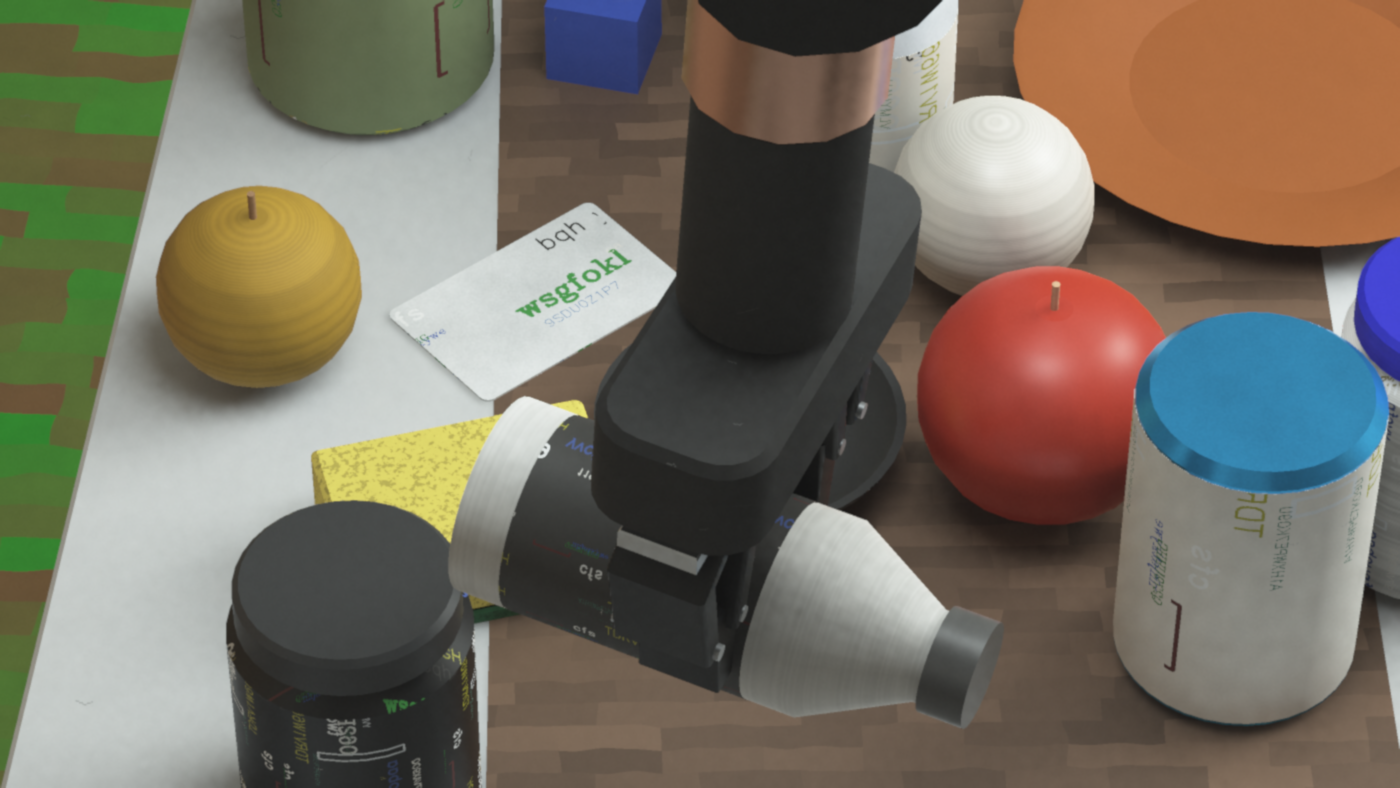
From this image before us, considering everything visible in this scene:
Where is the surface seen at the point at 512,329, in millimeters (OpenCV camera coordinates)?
(-62, -21, 1561)

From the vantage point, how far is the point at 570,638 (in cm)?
146.5

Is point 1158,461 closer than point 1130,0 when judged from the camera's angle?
Yes

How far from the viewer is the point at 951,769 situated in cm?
142.8

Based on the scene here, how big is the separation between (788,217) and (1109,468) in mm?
333

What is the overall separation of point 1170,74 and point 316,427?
332mm

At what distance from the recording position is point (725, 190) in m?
1.15

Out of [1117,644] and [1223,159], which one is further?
[1223,159]

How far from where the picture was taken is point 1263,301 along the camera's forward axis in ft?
5.16

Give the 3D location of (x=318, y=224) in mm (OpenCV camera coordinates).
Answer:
(-122, -54, 1517)

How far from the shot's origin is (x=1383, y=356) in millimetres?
1414

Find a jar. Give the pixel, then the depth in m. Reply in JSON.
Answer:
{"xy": [352, 654], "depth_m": 1.324}

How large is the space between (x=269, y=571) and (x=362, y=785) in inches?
2.63

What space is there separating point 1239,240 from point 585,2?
237mm

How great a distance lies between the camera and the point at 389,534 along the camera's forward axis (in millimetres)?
1356

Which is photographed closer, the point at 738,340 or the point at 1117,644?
the point at 738,340

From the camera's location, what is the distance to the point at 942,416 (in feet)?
4.81

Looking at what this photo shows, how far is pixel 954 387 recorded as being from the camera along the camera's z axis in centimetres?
146.1

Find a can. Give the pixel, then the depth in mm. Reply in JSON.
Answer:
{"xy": [1248, 516], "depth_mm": 1371}
